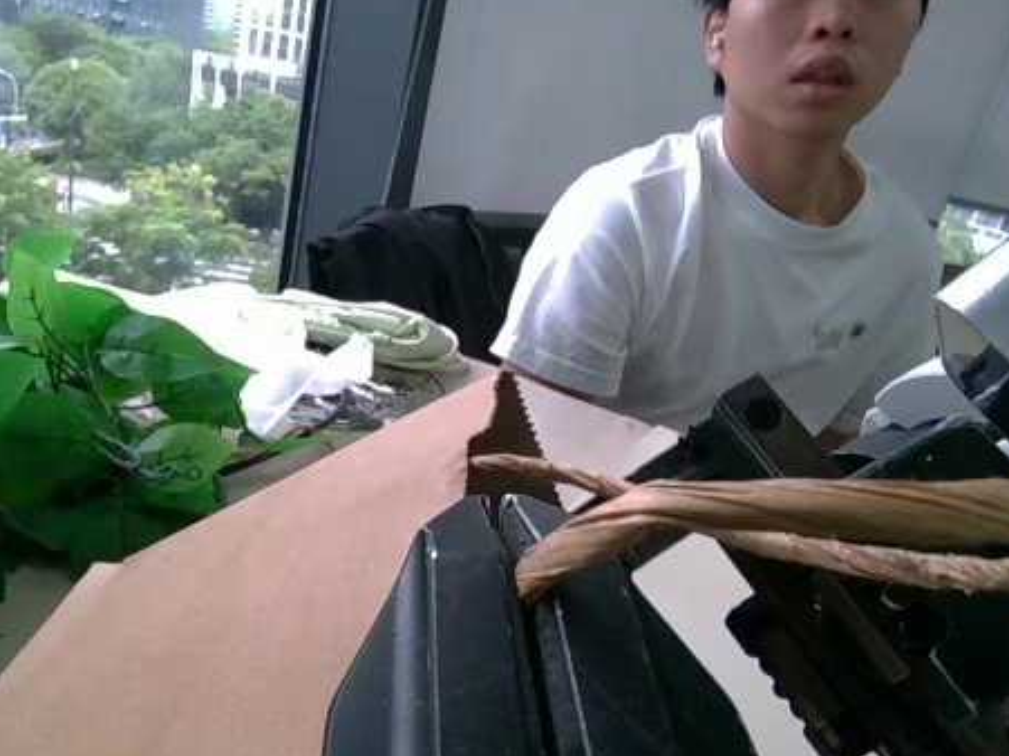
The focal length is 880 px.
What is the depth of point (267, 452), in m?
0.52
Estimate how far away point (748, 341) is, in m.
0.86
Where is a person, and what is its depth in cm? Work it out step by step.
Location: (721, 256)
Edges: (560, 199), (922, 214)
Apparent size = √((922 - 560)² + (214 - 199)²) = 362 px
Physical size ≈ 36.7 cm
Distance from the camera = focal length × physical size / apparent size = 880 × 36.7 / 362 = 89.2 cm
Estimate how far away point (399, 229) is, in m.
0.99
